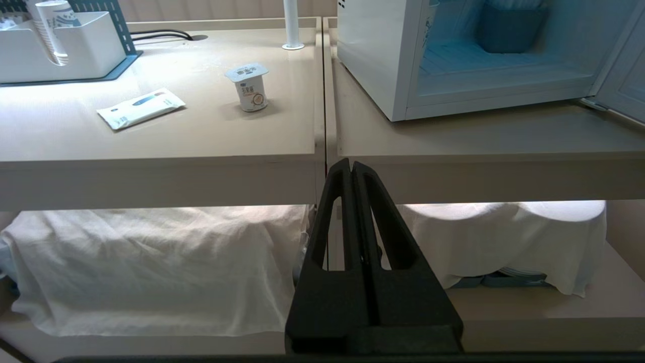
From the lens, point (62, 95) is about 64 cm away.
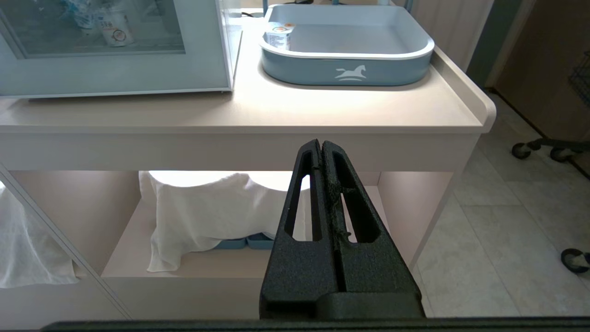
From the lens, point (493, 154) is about 178 cm away.
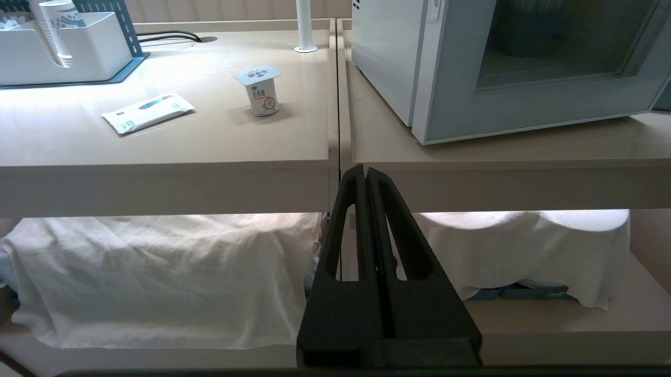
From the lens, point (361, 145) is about 49 cm away.
